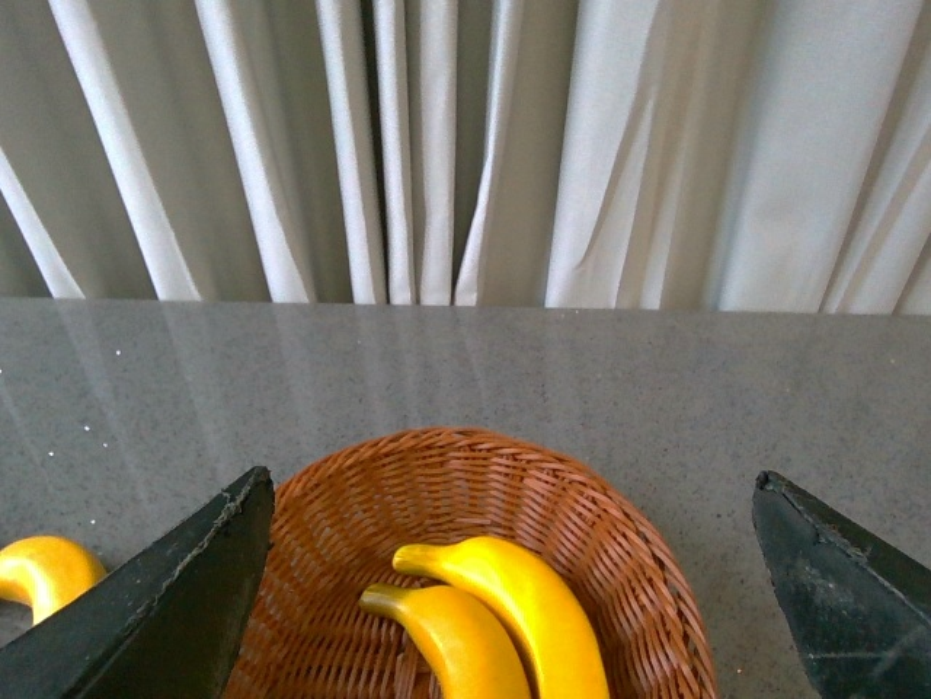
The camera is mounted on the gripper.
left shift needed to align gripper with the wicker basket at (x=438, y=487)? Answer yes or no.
Yes
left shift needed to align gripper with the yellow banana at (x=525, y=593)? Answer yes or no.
No
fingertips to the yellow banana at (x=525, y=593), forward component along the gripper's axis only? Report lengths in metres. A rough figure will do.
0.11m
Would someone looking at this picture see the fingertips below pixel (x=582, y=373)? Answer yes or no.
Yes
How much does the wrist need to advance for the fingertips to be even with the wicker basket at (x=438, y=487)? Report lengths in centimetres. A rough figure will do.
20cm
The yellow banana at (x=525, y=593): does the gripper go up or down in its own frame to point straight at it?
Down
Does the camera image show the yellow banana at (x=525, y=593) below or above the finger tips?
Below
